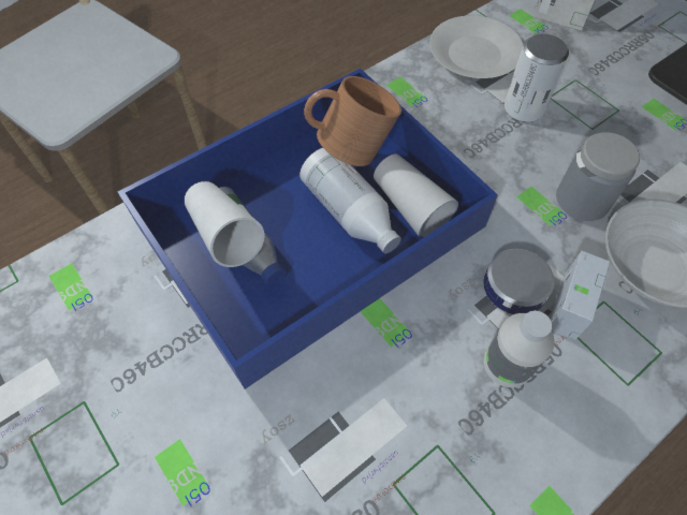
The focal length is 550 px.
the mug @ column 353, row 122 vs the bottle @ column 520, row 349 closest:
bottle
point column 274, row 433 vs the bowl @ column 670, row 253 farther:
bowl @ column 670, row 253
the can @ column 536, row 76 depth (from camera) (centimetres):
81.1
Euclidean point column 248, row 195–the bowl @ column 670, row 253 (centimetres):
59.9
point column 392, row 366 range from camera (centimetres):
68.6
